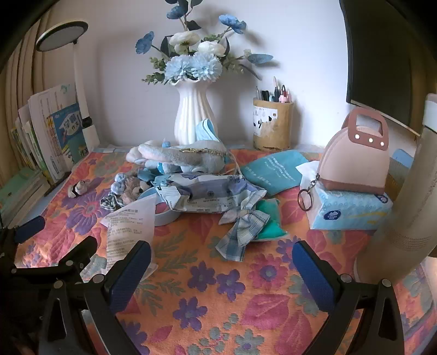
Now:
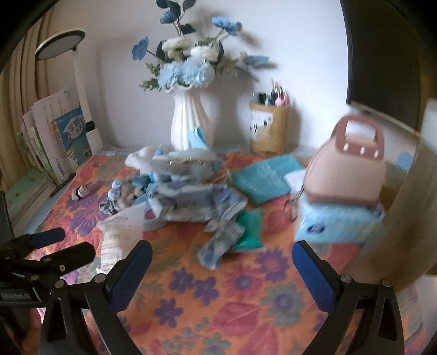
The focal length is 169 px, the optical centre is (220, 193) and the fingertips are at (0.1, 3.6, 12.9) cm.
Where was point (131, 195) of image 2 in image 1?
[136, 188]
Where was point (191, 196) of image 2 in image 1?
[207, 185]
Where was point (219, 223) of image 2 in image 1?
[239, 213]
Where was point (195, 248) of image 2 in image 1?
[211, 241]
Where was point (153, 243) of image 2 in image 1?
[160, 241]
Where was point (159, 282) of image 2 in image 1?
[176, 280]
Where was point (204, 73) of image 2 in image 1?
[213, 67]
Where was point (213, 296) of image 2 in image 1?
[239, 290]
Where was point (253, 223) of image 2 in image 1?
[272, 212]
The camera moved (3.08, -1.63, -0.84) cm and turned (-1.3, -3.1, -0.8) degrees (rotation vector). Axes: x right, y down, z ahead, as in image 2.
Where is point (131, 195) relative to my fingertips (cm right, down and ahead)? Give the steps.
Same point in image 1: (136, 188)
Lens distortion: too large to triangulate
Depth ≈ 24.3 cm
Right of the camera ≈ -14.3 cm
Down from the camera ≈ 0.3 cm
From the fingertips = (right, down, depth) - fingertips = (-14.3, 0.3, 24.3) - (0.1, 3.6, 12.9) = (-14.4, -3.3, 11.4) cm
Between the fingers? no
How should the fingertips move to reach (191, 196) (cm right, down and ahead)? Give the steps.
Same point in image 1: (207, 185)
Lens distortion: small
Corrected for the turn = (207, 185) rotated by (1.3, 3.1, 0.8) degrees = (216, 181)
Disparity in x = 216 - 191 = 25 px
Pixels from centre = 216 - 220 = -4 px
Depth = (focal length × move right - pixels from centre × move ahead) / disparity = (169 × 3.08 - (-4) × (-0.84)) / 25 = (520.52 - 3.36) / 25 = 517.16 / 25 = 20.7 cm
Right of the camera = (x - centre x) × depth / focal length = (191 - 220) × 20.7 / 169 = -3.6 cm
Down from the camera = (y - centre y) × depth / focal length = (196 - 193) × 20.7 / 169 = 0.4 cm
From the fingertips = (right, down, depth) - fingertips = (-3.6, 0.4, 20.7) - (0.1, 3.6, 12.9) = (-3.7, -3.2, 7.8) cm
Between the fingers? no
